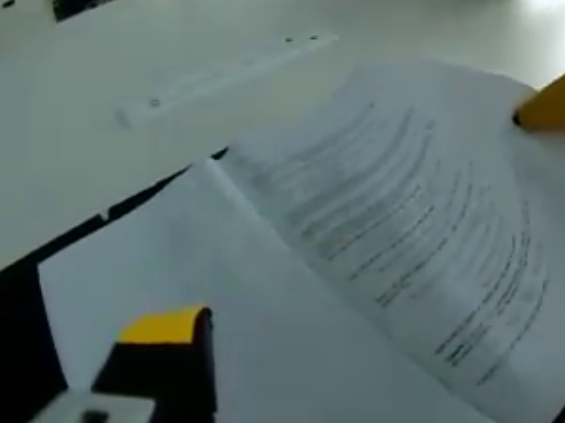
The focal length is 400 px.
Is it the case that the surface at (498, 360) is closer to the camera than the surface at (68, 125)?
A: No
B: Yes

B

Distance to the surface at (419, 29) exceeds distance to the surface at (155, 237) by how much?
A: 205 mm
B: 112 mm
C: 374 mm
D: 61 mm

A

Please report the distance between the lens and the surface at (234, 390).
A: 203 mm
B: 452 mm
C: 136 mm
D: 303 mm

A

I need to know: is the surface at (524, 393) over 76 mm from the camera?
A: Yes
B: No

A

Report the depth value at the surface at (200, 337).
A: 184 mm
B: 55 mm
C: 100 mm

C

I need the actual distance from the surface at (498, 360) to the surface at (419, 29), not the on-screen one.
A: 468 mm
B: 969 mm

A

